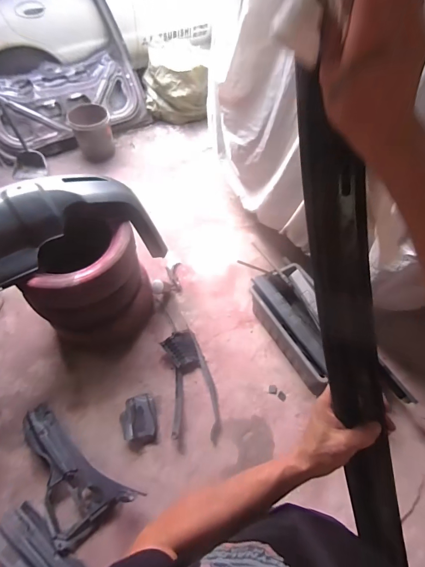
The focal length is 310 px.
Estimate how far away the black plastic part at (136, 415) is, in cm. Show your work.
Edge pixels: (142, 394), (142, 444)
Physical span ≈ 23.2 cm
Apparent span = 444 − 394 = 50 px
Depth = focal length × physical span ÷ apparent span = 310 × 23.2 ÷ 50 = 143.8 cm
